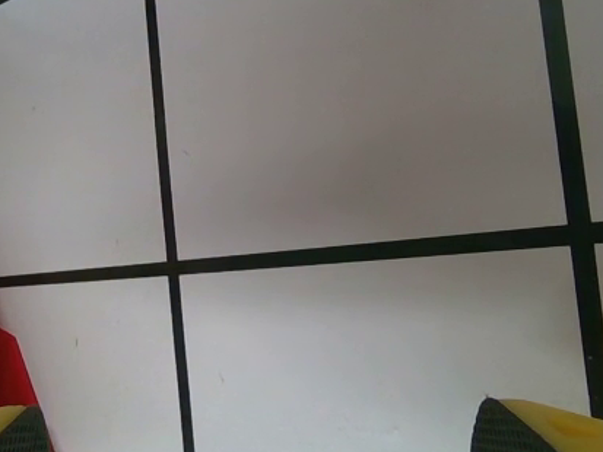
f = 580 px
Question: Would the spot at <514, 347> be farther from the viewpoint than the spot at <44, 231>?
(a) No (b) Yes
Answer: (a)

Question: What margin of depth does the spot at <168, 145> have over the spot at <478, 193>?
(a) 37mm (b) 23mm (c) 14mm
Answer: (a)

Question: Out of the spot at <184, 413> and the spot at <497, 362>, which one is the farther away?
(a) the spot at <497, 362> (b) the spot at <184, 413>
Answer: (b)

Question: So is the spot at <399, 368> further from the camera than 90mm, would you say?
(a) No (b) Yes
Answer: (b)

Question: Measure how far the spot at <514, 347> and the spot at <399, 368> are from each other. In mm, please.
Answer: 25mm.

Question: From the spot at <168, 145>, how far is the spot at <478, 193>?
(a) 600mm (b) 161mm (c) 84mm (d) 311mm
Answer: (c)

Question: Any idea how far the spot at <44, 231> is from the spot at <184, 413>?
(a) 43mm (b) 137mm (c) 77mm (d) 24mm
Answer: (c)

